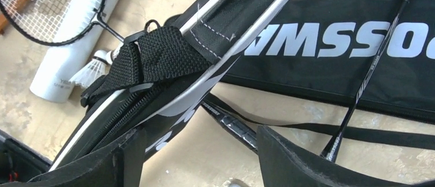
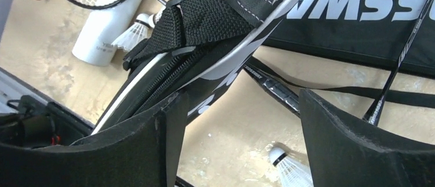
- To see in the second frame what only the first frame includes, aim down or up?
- Up.
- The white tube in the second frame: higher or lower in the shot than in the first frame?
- Higher.
